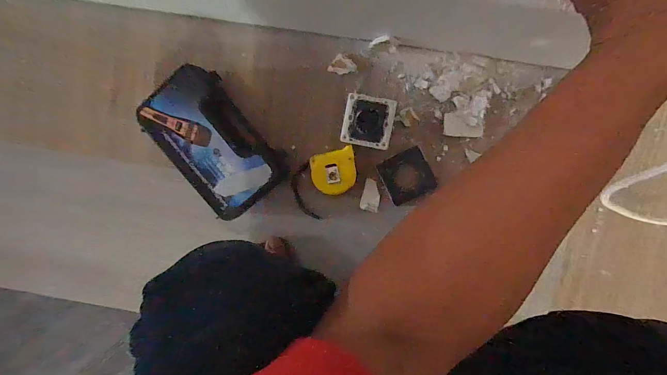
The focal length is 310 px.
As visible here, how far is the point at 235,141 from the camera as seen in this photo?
51.7 cm

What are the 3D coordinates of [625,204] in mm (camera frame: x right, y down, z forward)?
(512, 29, 538)

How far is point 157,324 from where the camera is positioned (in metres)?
0.240

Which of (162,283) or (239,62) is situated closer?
(162,283)

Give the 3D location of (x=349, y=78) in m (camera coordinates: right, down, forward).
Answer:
(0.029, -0.192, 0.542)

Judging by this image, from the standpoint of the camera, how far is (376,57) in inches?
20.70

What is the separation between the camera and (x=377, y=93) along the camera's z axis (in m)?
0.540

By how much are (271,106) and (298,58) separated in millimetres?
101

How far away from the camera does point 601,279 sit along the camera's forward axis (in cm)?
54.7

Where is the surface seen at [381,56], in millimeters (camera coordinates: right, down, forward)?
(81, -224, 523)

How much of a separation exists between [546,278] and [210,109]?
0.675m

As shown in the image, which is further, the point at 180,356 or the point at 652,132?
the point at 652,132

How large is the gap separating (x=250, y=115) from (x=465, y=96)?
0.373 m

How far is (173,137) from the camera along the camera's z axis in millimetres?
506

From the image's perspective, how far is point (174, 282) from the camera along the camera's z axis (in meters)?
0.250

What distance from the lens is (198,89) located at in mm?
515

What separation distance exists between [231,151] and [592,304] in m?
0.690

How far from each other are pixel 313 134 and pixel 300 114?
0.042 meters

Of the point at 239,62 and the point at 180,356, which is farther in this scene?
the point at 239,62

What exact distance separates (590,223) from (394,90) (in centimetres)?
42.9

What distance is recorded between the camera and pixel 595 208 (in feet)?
1.789
